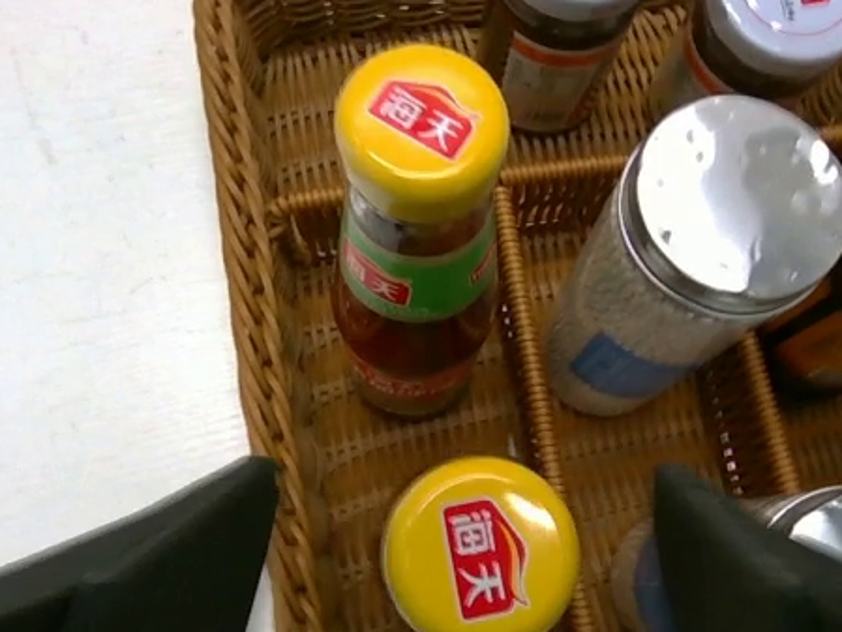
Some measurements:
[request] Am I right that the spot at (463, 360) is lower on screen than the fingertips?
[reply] no
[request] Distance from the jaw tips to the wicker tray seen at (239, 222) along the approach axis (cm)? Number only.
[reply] 14.0
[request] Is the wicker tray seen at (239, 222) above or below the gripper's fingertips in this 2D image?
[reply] above
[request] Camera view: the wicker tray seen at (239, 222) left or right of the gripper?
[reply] left
